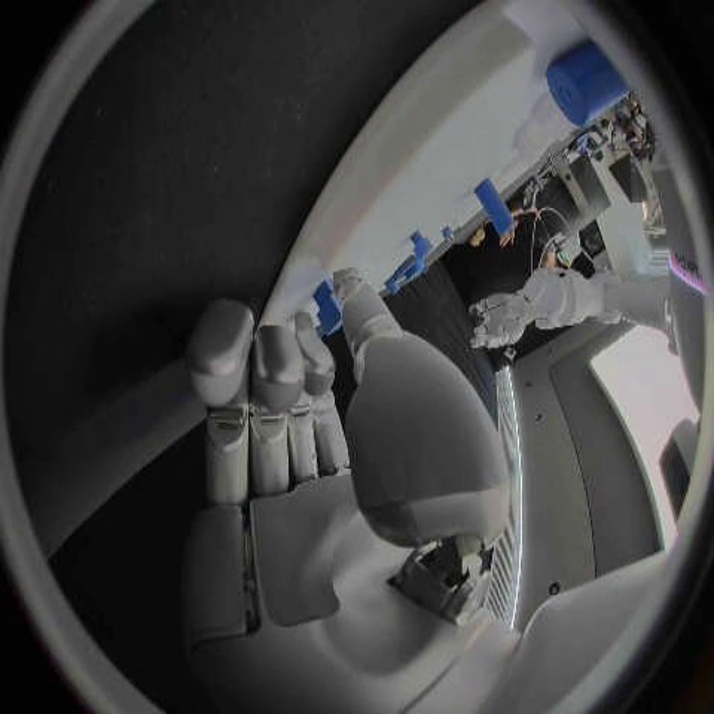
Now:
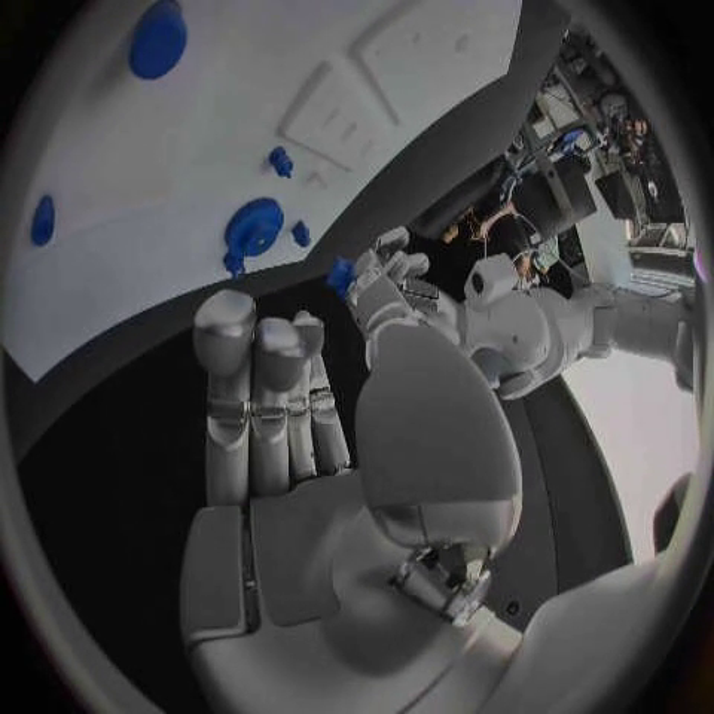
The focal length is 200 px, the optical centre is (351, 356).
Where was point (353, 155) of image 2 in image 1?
[465, 219]
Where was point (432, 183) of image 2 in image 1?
[482, 212]
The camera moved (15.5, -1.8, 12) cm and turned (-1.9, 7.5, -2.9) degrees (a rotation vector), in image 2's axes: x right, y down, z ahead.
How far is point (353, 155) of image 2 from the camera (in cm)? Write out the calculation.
In image 1: (465, 219)
Lens distortion: too large to triangulate
Depth by eye: about 16.0 cm
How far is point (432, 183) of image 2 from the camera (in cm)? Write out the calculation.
In image 1: (482, 212)
Lens distortion: too large to triangulate
Depth by eye: about 37.8 cm
